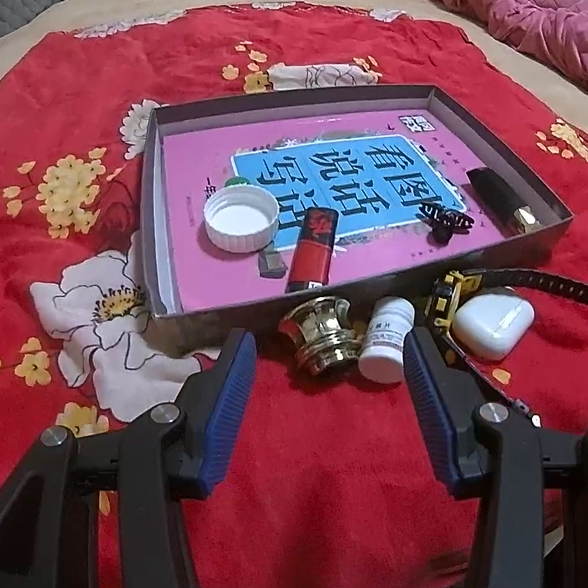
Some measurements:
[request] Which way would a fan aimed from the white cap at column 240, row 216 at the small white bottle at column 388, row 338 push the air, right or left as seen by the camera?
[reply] right
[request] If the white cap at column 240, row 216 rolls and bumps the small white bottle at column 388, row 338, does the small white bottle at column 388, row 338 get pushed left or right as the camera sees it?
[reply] right
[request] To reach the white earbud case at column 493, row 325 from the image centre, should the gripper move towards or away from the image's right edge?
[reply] towards
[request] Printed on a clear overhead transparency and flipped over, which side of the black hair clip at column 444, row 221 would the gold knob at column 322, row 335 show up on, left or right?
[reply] right
